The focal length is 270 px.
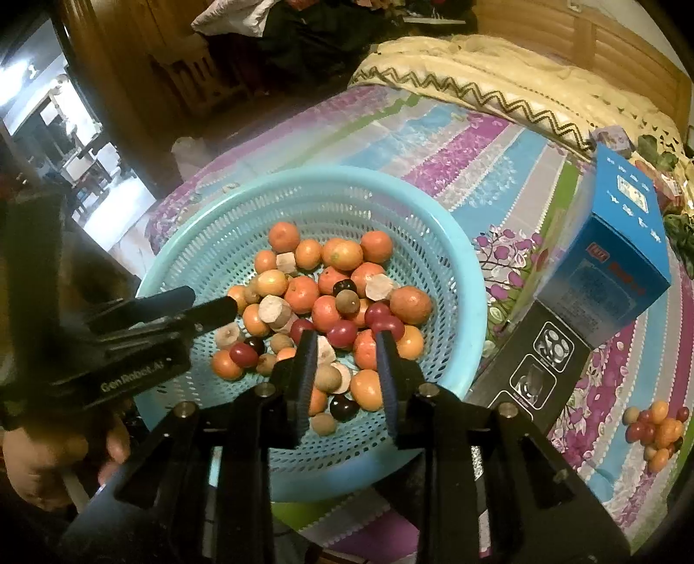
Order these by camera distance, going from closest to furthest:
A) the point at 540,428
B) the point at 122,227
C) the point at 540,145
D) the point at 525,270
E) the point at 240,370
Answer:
the point at 540,428 → the point at 240,370 → the point at 525,270 → the point at 540,145 → the point at 122,227

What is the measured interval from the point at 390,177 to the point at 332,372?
0.708 feet

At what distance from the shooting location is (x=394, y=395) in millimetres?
78

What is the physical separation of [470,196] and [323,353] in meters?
0.33

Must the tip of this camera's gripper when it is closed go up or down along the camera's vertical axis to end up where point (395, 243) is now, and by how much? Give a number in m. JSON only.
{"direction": "up", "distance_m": 0.074}

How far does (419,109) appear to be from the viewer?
56.6cm

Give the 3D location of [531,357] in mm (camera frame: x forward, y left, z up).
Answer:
(150, -136, -58)

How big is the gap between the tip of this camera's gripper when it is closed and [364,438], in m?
0.11

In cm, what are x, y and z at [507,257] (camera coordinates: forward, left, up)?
(30.5, -22.0, 2.5)

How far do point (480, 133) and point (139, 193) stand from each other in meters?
2.58

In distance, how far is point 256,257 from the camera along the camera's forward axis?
346 mm

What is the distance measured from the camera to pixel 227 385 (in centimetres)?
27.1

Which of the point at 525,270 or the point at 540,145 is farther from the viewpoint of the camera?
the point at 540,145

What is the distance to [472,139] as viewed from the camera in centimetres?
47.2

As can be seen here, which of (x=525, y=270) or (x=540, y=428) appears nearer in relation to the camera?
(x=540, y=428)

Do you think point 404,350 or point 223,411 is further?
point 404,350

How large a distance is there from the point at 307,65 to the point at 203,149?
662mm

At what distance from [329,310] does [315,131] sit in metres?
0.49

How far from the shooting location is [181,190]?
1.772ft

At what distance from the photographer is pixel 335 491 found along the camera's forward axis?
0.12 metres

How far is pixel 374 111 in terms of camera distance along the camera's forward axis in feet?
1.90

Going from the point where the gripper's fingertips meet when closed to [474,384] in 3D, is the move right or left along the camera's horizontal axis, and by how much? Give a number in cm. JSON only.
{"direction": "right", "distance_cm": 8.6}

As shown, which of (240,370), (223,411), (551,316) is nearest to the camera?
(223,411)

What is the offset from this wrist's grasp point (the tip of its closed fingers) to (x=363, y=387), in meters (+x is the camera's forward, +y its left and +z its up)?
(0.099, -0.018, -0.065)

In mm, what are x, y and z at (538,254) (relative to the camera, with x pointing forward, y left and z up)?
(296, -271, 29)

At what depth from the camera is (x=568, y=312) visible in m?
0.15

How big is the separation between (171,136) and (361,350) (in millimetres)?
1411
